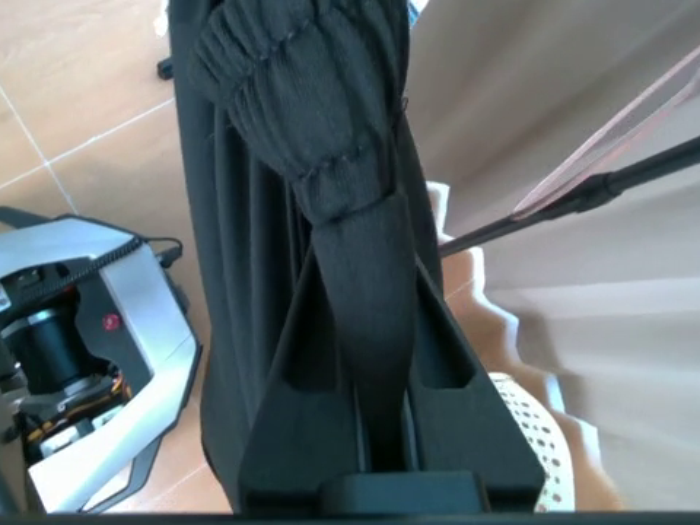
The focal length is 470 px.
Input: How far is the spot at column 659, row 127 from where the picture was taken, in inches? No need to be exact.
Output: ~24 in
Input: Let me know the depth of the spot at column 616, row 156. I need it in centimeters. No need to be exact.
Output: ~69 cm
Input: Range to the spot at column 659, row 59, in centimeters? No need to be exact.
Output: ~58 cm
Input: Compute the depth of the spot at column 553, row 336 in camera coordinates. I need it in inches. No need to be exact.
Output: ~44 in
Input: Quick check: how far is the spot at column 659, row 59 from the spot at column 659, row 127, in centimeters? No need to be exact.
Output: ~8 cm
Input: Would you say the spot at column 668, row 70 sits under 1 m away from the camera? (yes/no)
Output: Yes
